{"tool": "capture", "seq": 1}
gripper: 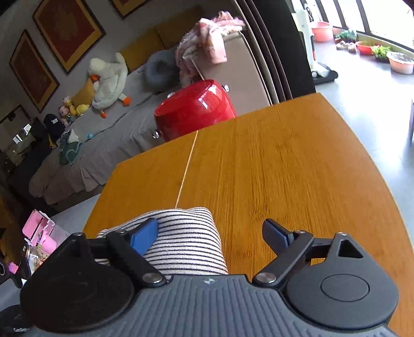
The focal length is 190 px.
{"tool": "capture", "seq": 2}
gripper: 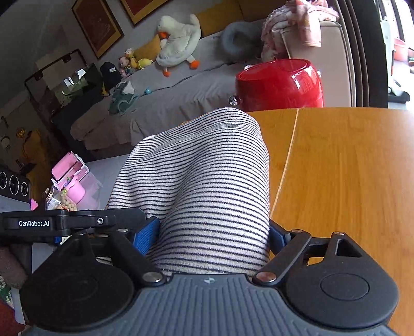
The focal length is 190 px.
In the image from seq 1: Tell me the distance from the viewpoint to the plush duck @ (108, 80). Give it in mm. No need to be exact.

1394

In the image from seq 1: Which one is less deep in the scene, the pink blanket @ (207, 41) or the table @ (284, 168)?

table

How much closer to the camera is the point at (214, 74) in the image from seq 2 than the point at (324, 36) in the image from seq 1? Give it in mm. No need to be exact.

970

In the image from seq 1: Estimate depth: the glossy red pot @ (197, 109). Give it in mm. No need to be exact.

530

